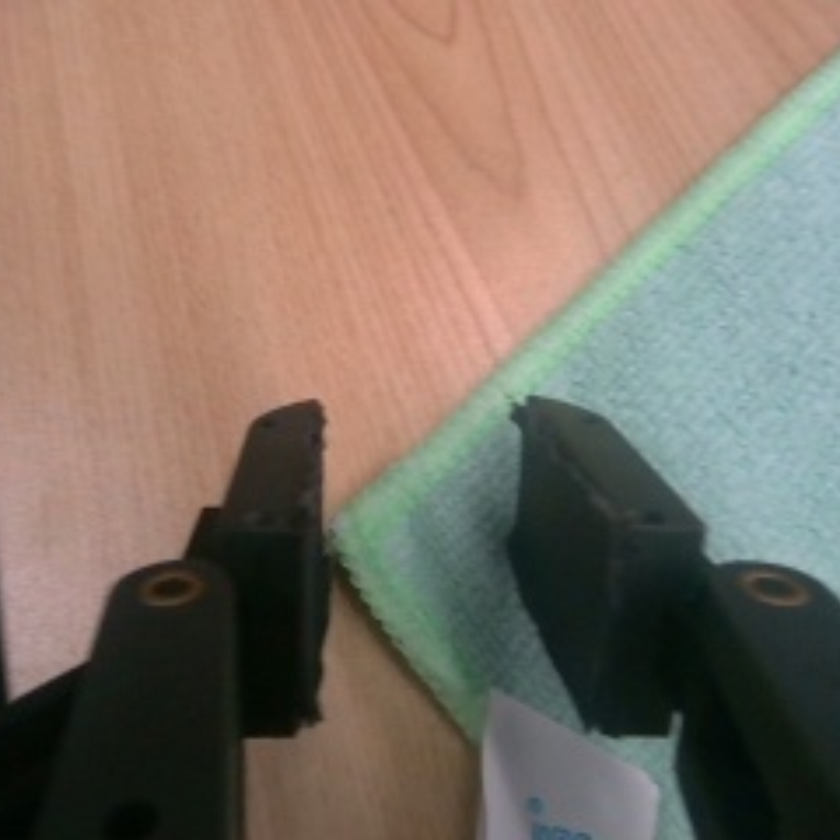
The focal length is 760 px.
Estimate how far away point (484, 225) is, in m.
0.13
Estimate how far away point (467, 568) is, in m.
0.09
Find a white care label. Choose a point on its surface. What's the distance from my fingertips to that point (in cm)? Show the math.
Where the fingertips would meet: pixel (416, 463), depth ≈ 11.2 cm
White care label: pixel (544, 789), depth ≈ 8.1 cm
Forward = object depth - fingertip depth = 8.1 - 11.2 = -3.1 cm
Right of the fingertips ≈ 1.1 cm
Down from the fingertips ≈ 3.3 cm
Total distance = √(forward² + right² + down²) = √((-3.1)² + 1.1² + 3.3²) = 4.7 cm
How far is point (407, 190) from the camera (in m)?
0.14
